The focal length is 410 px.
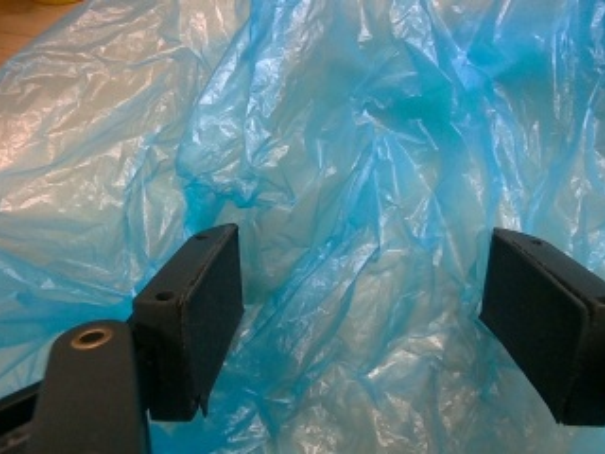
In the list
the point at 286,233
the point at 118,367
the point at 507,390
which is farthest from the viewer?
the point at 286,233

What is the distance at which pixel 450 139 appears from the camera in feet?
0.432

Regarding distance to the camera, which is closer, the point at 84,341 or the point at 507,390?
the point at 84,341

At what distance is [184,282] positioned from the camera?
70mm

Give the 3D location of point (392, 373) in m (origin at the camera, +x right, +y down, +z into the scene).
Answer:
(0.022, 0.036, 0.098)

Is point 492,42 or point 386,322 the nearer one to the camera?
point 386,322

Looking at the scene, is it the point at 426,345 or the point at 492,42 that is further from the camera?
the point at 492,42

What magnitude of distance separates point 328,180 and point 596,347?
7.8 centimetres

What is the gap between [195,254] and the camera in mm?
79

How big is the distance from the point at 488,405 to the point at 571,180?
0.076 m

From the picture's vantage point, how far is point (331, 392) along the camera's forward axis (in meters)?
0.096

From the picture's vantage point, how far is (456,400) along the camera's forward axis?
9.7 centimetres

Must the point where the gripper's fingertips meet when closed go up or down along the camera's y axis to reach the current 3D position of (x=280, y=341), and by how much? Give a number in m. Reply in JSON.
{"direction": "down", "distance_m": 0.022}

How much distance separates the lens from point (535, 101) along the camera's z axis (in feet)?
0.443

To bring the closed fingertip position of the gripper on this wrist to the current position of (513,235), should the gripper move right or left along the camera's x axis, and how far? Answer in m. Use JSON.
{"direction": "right", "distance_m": 0.030}

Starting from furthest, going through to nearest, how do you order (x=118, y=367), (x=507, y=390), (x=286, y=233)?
(x=286, y=233) > (x=507, y=390) > (x=118, y=367)

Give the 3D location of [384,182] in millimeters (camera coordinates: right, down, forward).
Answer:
(26, -14, 125)

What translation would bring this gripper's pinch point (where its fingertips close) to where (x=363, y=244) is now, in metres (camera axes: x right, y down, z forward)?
(0.002, -0.001, 0.004)

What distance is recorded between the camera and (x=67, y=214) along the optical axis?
0.113 meters

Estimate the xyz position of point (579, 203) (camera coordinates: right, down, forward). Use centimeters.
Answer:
(8.6, -0.7, 12.1)

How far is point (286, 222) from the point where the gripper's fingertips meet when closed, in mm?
23

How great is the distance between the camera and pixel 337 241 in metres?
0.117

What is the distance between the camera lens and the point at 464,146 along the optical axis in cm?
13.1

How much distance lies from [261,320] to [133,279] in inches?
1.40

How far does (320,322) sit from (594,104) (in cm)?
12.1

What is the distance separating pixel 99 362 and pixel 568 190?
13.3 cm
